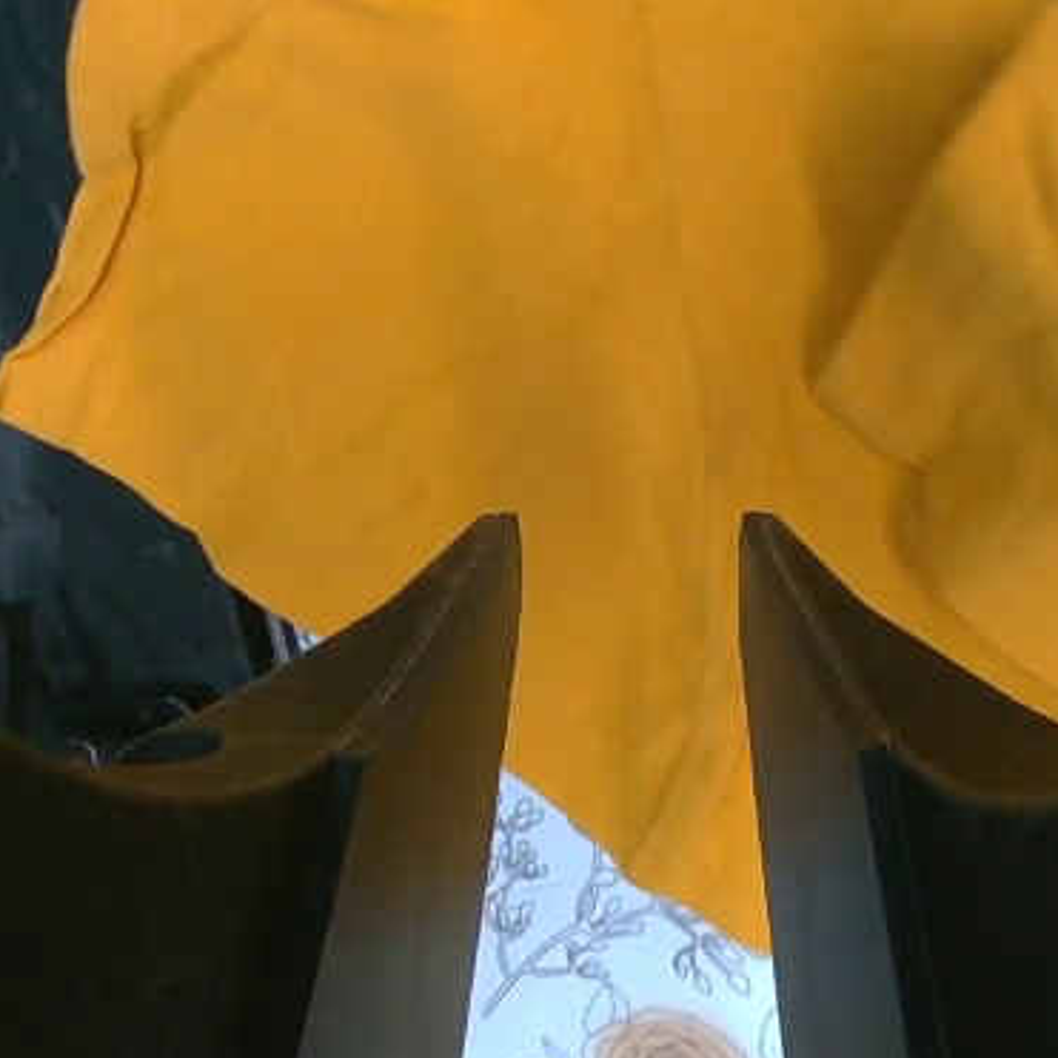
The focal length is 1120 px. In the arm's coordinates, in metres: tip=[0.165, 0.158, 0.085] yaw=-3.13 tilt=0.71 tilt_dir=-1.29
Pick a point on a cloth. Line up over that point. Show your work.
Cloth: pixel (500, 192)
Where the gripper would land: (714, 426)
Gap right in the picture ≈ -0.041 m
Gap up in the picture ≈ 0.044 m
Picture right, in the arm's axes = (cos(yaw), sin(yaw)) = (cos(-3.13), sin(-3.13)) = (-1.000, -0.012)
Picture up, in the arm's axes = (-sin(yaw), cos(yaw)) = (0.012, -1.000)
Move = gap right × picture right + gap up × picture up = -0.041 × (-1.000, -0.012) + 0.044 × (0.012, -1.000) = (0.042, -0.044) m
New position = tip + move = (0.165, 0.158) + (0.042, -0.044) = (0.207, 0.114) m
Distance to move = √(0.042² + (-0.044)²) = 0.061 m
Lined up already (within 0.02 m)? 0.061 ≥ 0.02, so no
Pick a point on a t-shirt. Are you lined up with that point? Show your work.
T-shirt: pixel (671, 178)
Where the gripper would land: (714, 426)
Gap right in the picture ≈ -0.008 m
Gap up in the picture ≈ 0.047 m
Picture right, in the arm's axes = (cos(yaw), sin(yaw)) = (cos(-3.13), sin(-3.13)) = (-1.000, -0.012)
Picture up, in the arm's axes = (-sin(yaw), cos(yaw)) = (0.012, -1.000)
Move = gap right × picture right + gap up × picture up = -0.008 × (-1.000, -0.012) + 0.047 × (0.012, -1.000) = (0.009, -0.047) m
New position = tip + move = (0.165, 0.158) + (0.009, -0.047) = (0.174, 0.111) m
Distance to move = √(0.009² + (-0.047)²) = 0.048 m
Lined up (within 0.02 m)? 0.048 ≥ 0.02, so no
